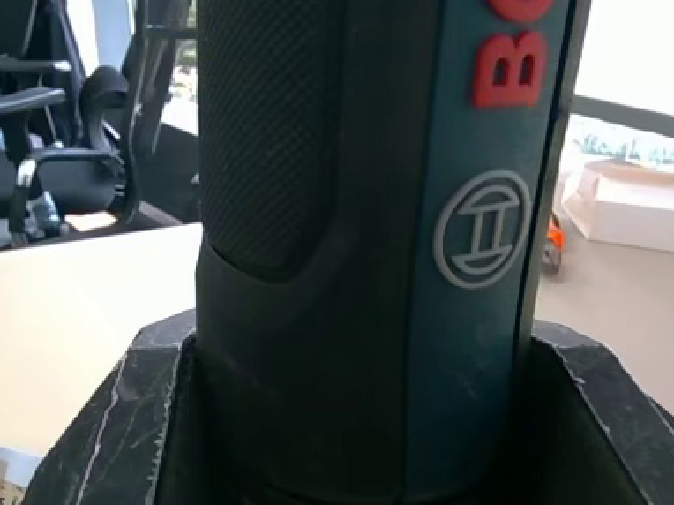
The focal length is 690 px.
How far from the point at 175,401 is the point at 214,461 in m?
0.013

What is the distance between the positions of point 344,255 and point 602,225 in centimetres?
61.4

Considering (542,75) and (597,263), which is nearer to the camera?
(542,75)

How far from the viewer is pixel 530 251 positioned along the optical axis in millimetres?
66

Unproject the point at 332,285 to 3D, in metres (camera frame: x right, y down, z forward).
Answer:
(0.000, 0.003, 0.062)

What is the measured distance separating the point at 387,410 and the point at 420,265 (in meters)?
0.015

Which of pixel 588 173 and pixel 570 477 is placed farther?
pixel 588 173

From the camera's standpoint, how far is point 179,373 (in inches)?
2.86

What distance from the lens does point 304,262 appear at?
6.2 cm

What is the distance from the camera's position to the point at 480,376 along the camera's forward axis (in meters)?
0.068

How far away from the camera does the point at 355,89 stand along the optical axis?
0.185 ft

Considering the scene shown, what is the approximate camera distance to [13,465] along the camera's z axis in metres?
0.250

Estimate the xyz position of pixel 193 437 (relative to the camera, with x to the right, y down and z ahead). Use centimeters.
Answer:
(-1.5, 1.9, 7.2)

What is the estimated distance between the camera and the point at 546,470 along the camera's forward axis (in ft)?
0.243

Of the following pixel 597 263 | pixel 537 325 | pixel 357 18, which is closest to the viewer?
pixel 357 18

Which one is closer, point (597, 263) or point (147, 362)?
point (147, 362)

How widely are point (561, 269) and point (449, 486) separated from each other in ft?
1.755

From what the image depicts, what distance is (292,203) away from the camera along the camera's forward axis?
0.061 meters

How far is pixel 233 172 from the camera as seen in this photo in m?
0.063

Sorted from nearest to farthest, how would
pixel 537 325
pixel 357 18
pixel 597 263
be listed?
pixel 357 18 < pixel 537 325 < pixel 597 263

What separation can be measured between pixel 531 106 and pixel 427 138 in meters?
0.011

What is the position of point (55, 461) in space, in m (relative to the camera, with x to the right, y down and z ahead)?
(-0.025, 0.019, 0.061)
